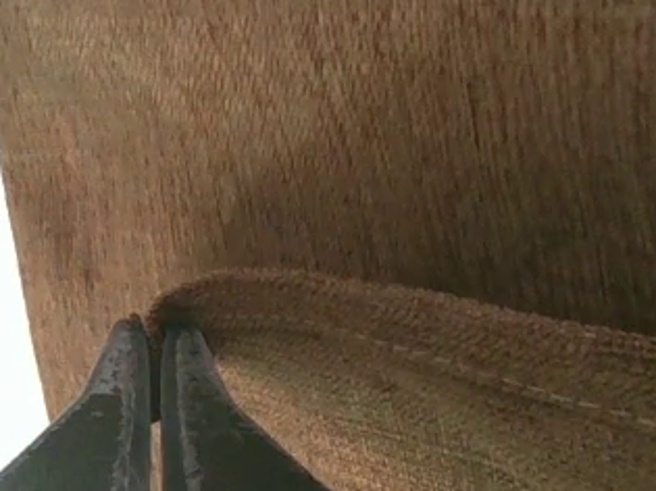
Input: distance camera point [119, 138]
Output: Looks like 14.8 centimeters.
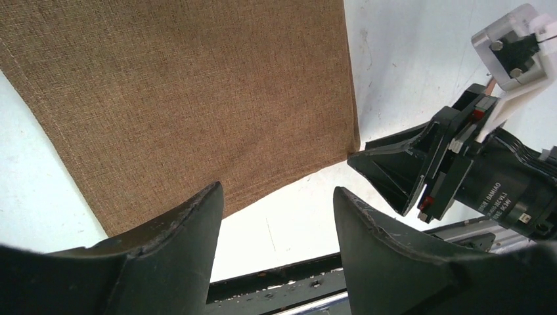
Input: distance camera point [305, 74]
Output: Looks like 25.8 centimeters.
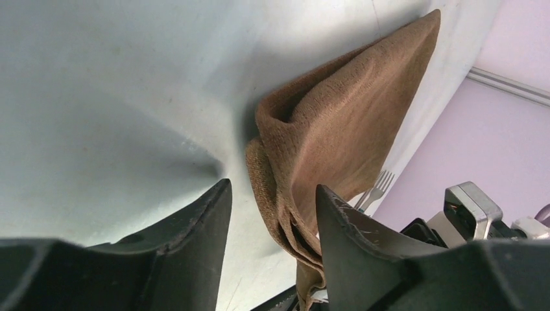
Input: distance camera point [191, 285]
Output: Looks like 7.6 centimeters.
